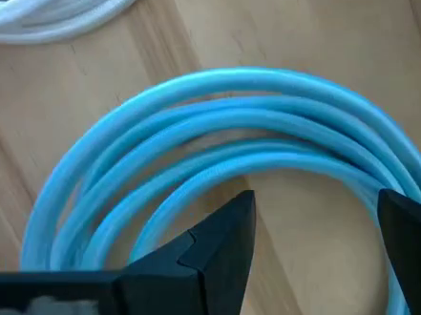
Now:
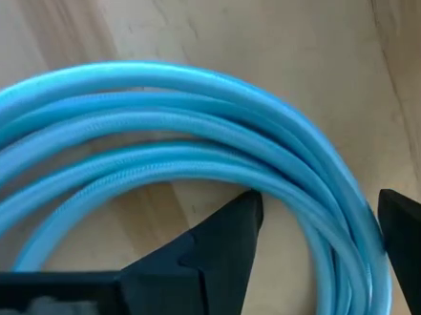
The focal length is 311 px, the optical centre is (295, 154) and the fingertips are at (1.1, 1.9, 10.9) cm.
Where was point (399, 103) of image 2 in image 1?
out of view
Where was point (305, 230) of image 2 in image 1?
[374, 219]
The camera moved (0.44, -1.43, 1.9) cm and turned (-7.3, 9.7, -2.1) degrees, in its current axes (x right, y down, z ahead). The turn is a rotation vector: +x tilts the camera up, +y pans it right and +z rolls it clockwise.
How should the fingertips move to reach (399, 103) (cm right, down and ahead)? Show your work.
In image 1: out of view, so can't triangulate
Depth by eye ≈ 9.4 cm
Right of the camera = (x − centre x) × depth ÷ focal length = (399 − 295) × 9.4 ÷ 311 = 3.1 cm
Down from the camera = (y − centre y) × depth ÷ focal length = (103 − 154) × 9.4 ÷ 311 = -1.5 cm
From the fingertips = (right, down, depth) − fingertips = (3.1, -1.5, 9.4) − (1.1, 1.9, 10.9) = (2.0, -3.4, -1.5) cm
Would closing now pinch that exact spot? no
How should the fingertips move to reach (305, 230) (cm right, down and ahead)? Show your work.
In image 1: (374, 219)
Lens distortion: small
Corrected for the turn = (374, 219) rotated by (7.3, -9.7, 2.1) degrees = (317, 179)
Parallax in y = 179 − 230 = -51 px
Pixels from centre = 179 − 154 = 25 px
Depth = (focal length × move down − pixels from centre × move ahead) ÷ parallax = (311 × (-1.43) − 25 × 1.9) ÷ (-51) = (-444.73 − 47.5) ÷ (-51) = -492.23 ÷ (-51) = 9.7 cm
Right of the camera = (x − centre x) × depth ÷ focal length = (305 − 295) × 9.7 ÷ 311 = 0.3 cm
Down from the camera = (y − centre y) × depth ÷ focal length = (230 − 154) × 9.7 ÷ 311 = 2.4 cm
From the fingertips = (right, down, depth) − fingertips = (0.3, 2.4, 9.7) − (1.1, 1.9, 10.9) = (-0.8, 0.5, -1.2) cm
Would closing now pinch that exact spot? yes
